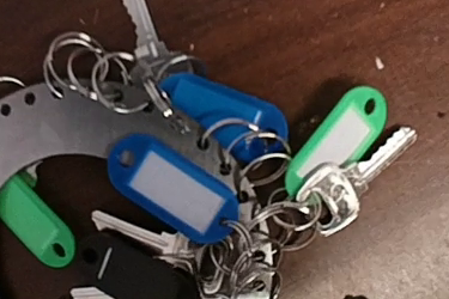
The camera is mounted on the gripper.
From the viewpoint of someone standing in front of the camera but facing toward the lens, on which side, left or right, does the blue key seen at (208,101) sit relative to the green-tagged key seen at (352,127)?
right
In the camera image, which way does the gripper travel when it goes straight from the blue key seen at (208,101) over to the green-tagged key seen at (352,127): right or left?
right
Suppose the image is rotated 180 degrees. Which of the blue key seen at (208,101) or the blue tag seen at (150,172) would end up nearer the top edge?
the blue tag
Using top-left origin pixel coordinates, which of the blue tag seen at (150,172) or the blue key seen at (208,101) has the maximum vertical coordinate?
the blue tag
